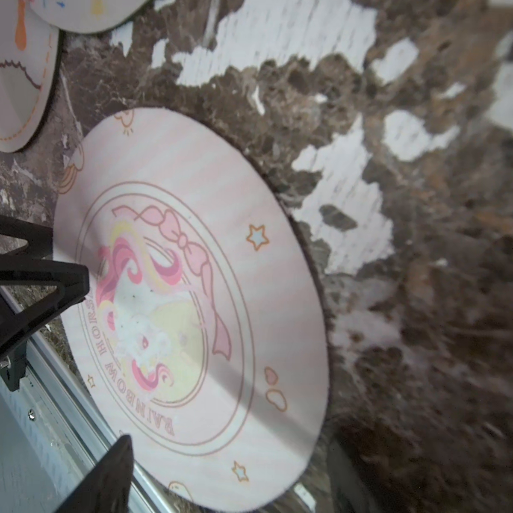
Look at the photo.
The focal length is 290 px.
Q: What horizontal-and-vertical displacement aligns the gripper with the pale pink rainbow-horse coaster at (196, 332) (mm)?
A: 15 millimetres left and 6 millimetres up
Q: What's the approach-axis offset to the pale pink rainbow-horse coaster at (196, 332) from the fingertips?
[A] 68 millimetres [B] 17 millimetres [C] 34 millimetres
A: [C] 34 millimetres
